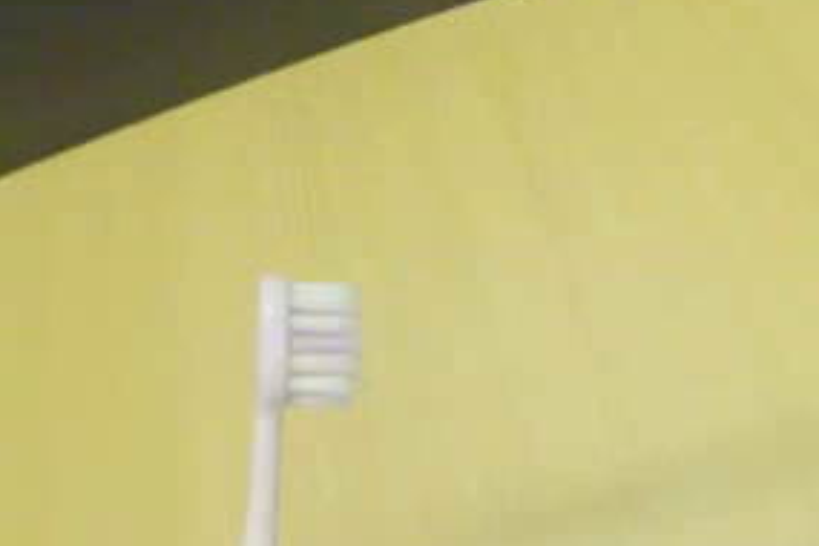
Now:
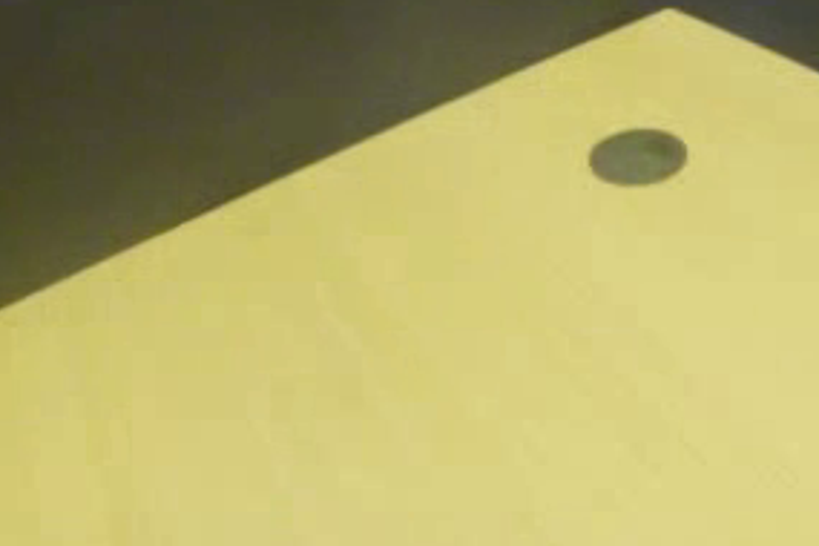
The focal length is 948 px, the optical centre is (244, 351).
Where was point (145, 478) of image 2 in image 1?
[598, 227]
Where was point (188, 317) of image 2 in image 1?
[619, 68]
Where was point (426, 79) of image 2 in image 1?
out of view
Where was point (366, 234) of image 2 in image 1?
[792, 15]
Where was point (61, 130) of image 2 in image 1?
out of view
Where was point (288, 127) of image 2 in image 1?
out of view
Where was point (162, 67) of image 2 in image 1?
out of view
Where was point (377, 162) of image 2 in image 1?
out of view
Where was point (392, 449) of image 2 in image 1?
out of view
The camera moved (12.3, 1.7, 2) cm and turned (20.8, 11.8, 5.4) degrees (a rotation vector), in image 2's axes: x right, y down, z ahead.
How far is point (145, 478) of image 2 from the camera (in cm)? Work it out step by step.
In image 1: (598, 227)
Lens distortion: too large to triangulate
Depth: about 42.8 cm
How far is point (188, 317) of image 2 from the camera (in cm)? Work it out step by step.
In image 1: (619, 68)
Lens distortion: too large to triangulate
Depth: about 51.7 cm
